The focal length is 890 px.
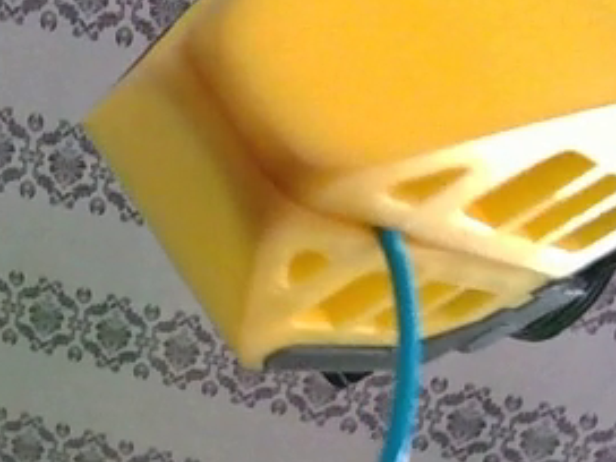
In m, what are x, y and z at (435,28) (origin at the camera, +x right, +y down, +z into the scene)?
(0.010, -0.016, 0.074)

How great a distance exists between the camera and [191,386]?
741 millimetres

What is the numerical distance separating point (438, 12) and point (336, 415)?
2.250 ft

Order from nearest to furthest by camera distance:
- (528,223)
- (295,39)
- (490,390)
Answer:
(295,39)
(528,223)
(490,390)

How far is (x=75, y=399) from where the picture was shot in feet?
2.465

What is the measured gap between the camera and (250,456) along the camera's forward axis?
0.756 meters

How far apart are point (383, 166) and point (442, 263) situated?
28 mm

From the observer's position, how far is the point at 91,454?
0.766 m

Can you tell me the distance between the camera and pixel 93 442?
0.762m

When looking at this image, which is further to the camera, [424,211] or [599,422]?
[599,422]

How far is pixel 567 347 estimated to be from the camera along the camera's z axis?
71.0 cm

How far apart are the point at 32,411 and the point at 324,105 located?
0.748 meters

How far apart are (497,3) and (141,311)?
2.203 feet

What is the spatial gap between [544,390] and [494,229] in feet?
2.171

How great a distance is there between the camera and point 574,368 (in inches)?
28.13

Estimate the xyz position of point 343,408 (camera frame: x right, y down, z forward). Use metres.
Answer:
(0.028, 0.147, 0.737)

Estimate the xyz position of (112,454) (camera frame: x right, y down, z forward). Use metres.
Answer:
(-0.173, 0.197, 0.764)

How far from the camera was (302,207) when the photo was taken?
0.077m

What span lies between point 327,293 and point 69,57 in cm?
62.3

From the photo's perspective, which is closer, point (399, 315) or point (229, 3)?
point (229, 3)

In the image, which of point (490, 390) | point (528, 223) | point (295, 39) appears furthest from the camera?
point (490, 390)

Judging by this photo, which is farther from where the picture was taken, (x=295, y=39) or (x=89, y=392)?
(x=89, y=392)

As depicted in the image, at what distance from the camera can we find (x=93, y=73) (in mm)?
672
